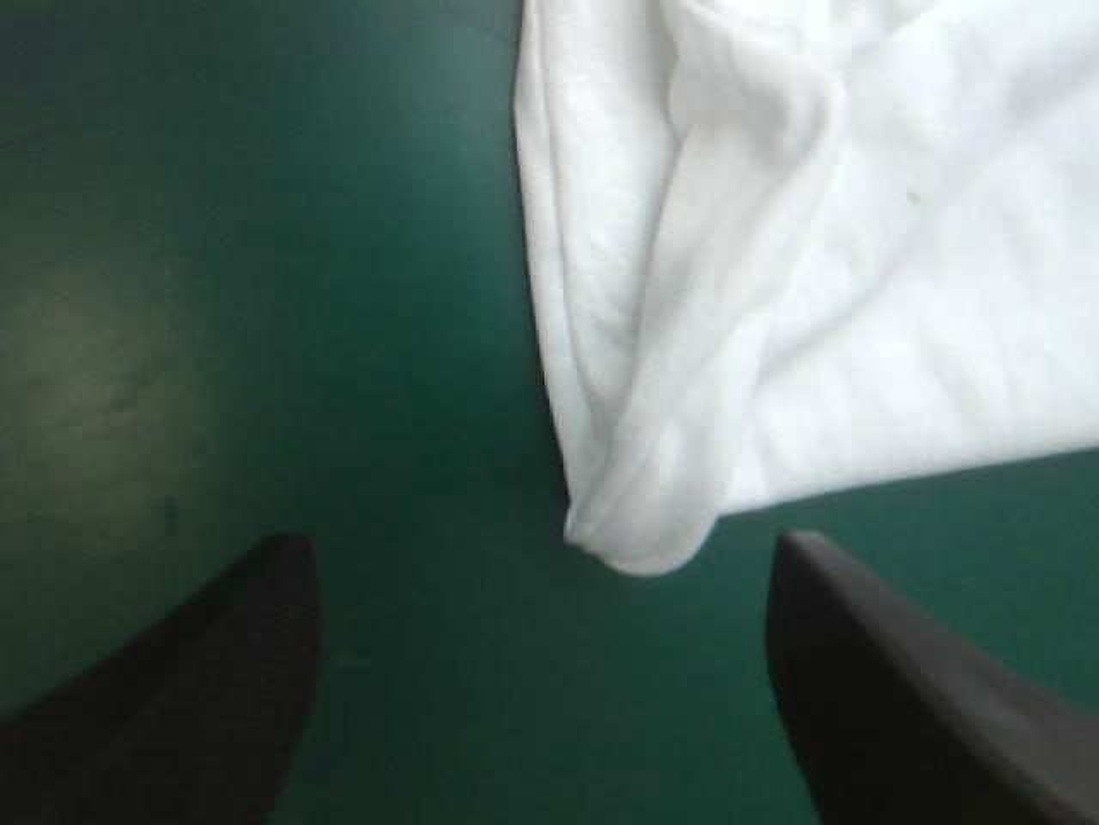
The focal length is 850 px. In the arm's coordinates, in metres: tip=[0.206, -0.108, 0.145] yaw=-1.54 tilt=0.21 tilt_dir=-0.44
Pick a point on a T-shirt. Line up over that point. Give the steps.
T-shirt: pixel (636, 537)
Going straight down, the gripper lands at: (518, 463)
Error right in the picture: about 0.022 m
Error up in the picture: about -0.010 m
Picture right, in the arm's axes = (cos(yaw), sin(yaw)) = (cos(-1.54), sin(-1.54)) = (0.031, -1.000)
Picture up, in the arm's axes = (-sin(yaw), cos(yaw)) = (1.000, 0.031)
Move = error right * picture right + error up * picture up = 0.022 * (0.031, -1.000) + (-0.010) * (1.000, 0.031) = (-0.009, -0.022) m
Target = tip + move = (0.206, -0.108) + (-0.009, -0.022) = (0.197, -0.130) m
Distance to move = sqrt((-0.009)^2 + (-0.022)^2) = 0.024 m
Lined up to begin with (within 0.02 m)? 0.024 >= 0.02, so no
